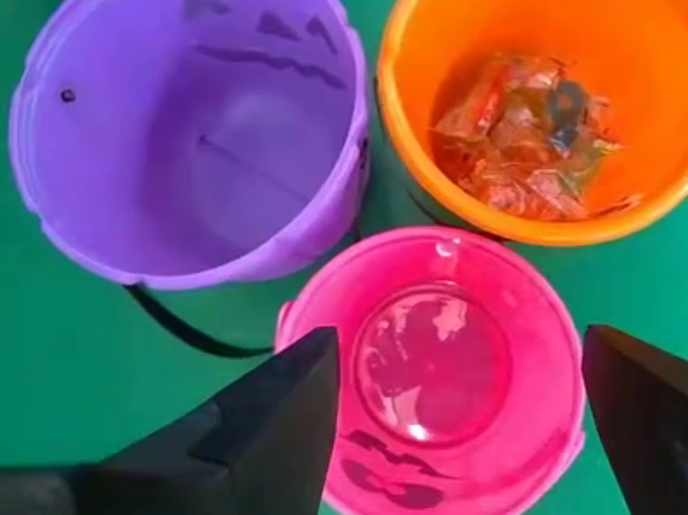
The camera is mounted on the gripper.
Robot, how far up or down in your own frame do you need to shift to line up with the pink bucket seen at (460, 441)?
A correction of 0.19 m down.
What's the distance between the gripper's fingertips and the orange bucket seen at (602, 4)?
My estimate: 0.27 m.
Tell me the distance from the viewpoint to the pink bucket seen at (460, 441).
About 0.37 m.
